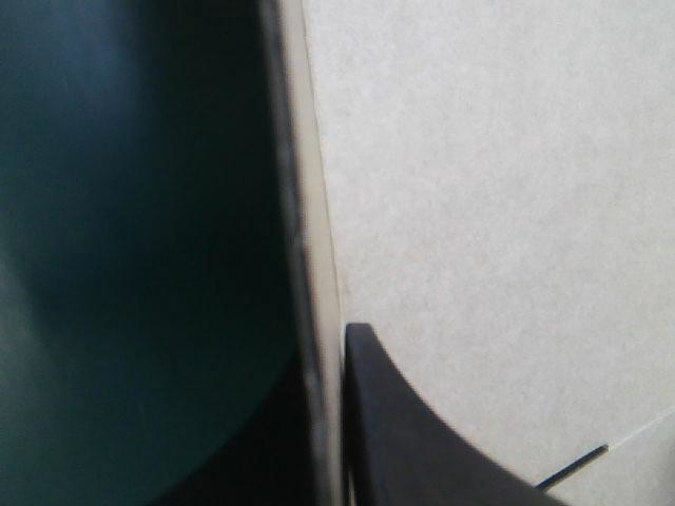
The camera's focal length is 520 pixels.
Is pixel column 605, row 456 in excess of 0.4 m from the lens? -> No.
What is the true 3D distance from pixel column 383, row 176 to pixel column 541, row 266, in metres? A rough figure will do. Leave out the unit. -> 0.08
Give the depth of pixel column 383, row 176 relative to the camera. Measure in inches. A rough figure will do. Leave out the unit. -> 7
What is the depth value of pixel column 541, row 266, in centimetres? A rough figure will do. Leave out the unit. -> 20
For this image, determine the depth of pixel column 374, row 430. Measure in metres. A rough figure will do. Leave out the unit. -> 0.08
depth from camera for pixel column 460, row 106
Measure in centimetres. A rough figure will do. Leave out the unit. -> 18
